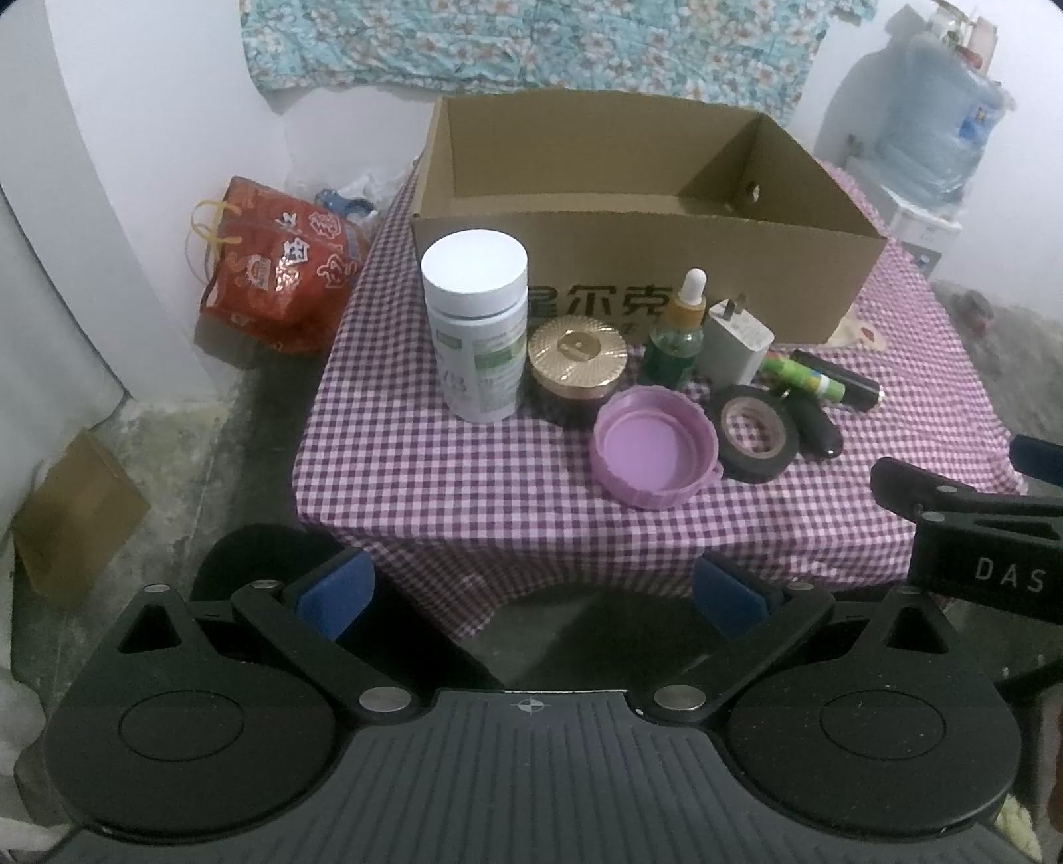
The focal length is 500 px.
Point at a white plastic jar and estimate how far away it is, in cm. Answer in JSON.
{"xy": [474, 274], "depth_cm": 21.3}
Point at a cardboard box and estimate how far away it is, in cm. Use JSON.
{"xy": [618, 193], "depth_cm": 43.2}
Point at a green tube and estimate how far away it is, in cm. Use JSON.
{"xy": [788, 370], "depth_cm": 29.3}
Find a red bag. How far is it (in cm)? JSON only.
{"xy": [289, 259], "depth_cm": 67.9}
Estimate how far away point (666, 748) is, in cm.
5.1
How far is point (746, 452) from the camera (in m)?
0.27
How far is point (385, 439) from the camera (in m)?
0.28
